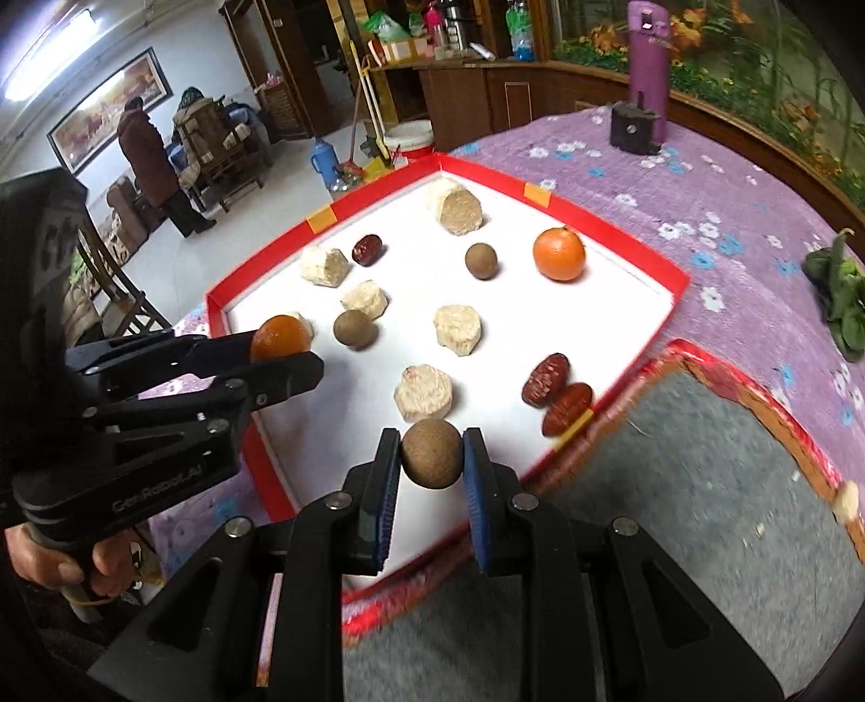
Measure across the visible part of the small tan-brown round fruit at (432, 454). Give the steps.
Physical span ≈ 2.5 cm
Edge pixels: (432, 418), (432, 488)
Apparent span = 488 - 418 = 70 px
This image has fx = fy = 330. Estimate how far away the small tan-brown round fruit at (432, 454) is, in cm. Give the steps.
Distance from the camera = focal length × physical span / apparent span = 330 × 2.5 / 70 = 11.8 cm
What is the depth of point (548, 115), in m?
1.06
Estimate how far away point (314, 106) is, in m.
2.64
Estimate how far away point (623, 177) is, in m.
0.27
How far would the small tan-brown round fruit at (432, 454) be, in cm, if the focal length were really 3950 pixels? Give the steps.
Distance from the camera = focal length × physical span / apparent span = 3950 × 2.5 / 70 = 141.1 cm
